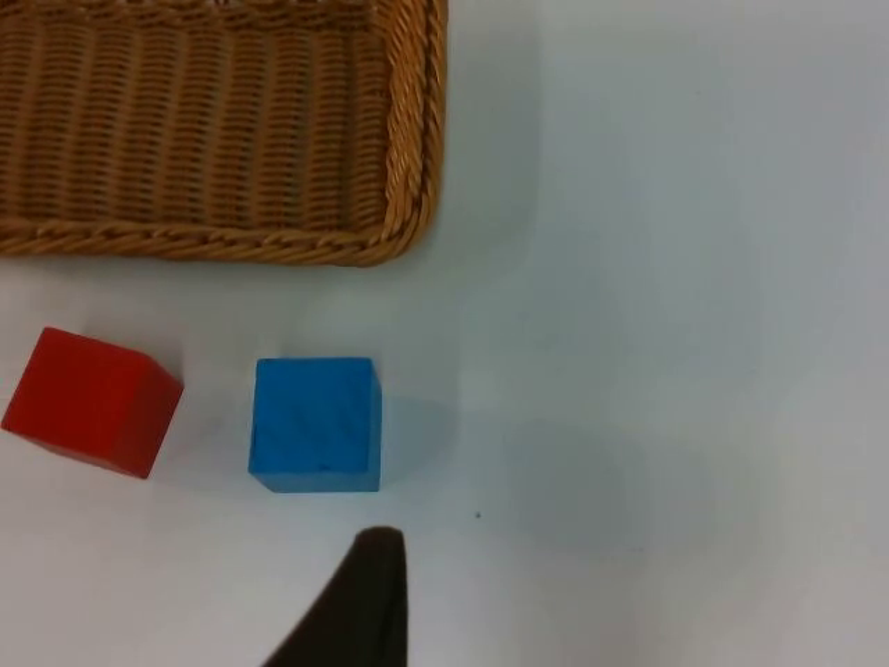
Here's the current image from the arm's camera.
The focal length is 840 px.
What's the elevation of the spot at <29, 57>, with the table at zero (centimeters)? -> It's 1.5 centimeters up.
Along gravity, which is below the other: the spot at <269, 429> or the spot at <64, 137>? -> It's the spot at <64, 137>.
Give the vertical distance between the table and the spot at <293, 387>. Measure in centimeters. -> It's 5.0 centimeters up.
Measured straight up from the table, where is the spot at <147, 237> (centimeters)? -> It's 5.8 centimeters up.
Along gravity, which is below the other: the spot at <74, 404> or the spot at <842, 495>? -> The spot at <842, 495> is lower.
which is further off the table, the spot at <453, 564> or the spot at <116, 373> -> The spot at <116, 373> is higher.
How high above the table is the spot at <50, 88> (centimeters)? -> Its height is 1.6 centimeters.
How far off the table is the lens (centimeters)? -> The camera is at 38.4 centimeters.
